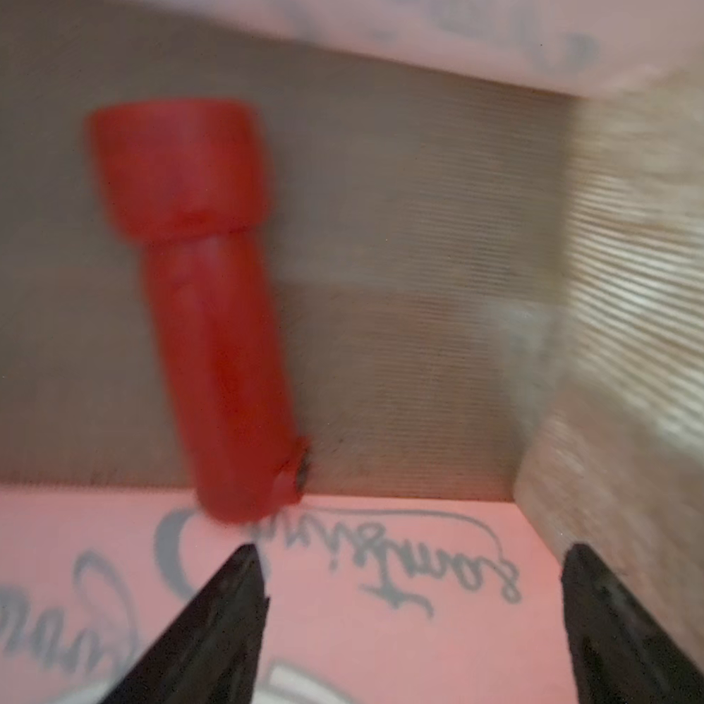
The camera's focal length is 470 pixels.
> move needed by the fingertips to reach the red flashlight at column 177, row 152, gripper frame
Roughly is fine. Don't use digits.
seven centimetres left, six centimetres up, seven centimetres forward
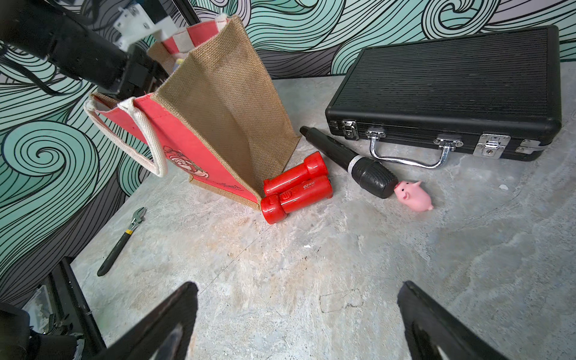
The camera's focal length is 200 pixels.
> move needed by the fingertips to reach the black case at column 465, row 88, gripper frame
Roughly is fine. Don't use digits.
twenty-five centimetres right, seven centimetres up, twenty-six centimetres forward
